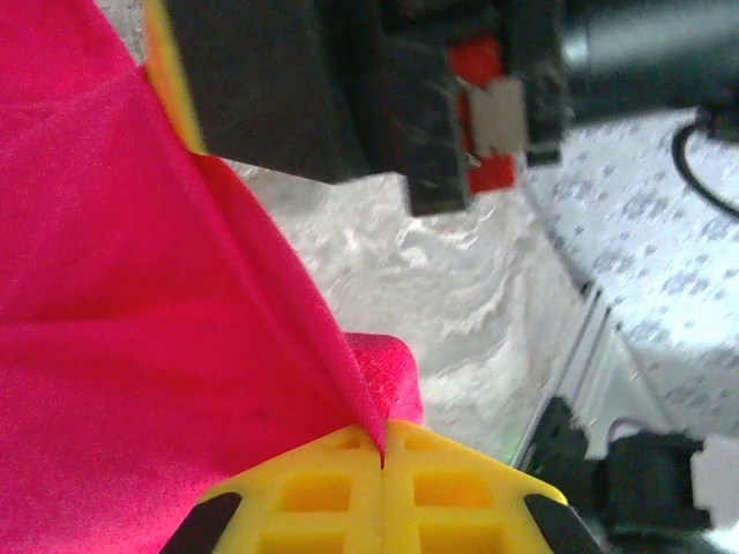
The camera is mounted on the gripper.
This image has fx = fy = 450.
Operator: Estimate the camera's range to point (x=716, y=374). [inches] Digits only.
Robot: 23.3
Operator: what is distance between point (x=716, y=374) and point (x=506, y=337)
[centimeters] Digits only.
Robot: 35.5
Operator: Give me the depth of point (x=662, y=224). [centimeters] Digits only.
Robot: 54.0
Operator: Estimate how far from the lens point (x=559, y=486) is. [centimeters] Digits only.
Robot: 37.7
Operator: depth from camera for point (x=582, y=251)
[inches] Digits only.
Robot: 24.1
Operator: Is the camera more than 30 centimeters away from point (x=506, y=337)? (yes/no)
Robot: yes
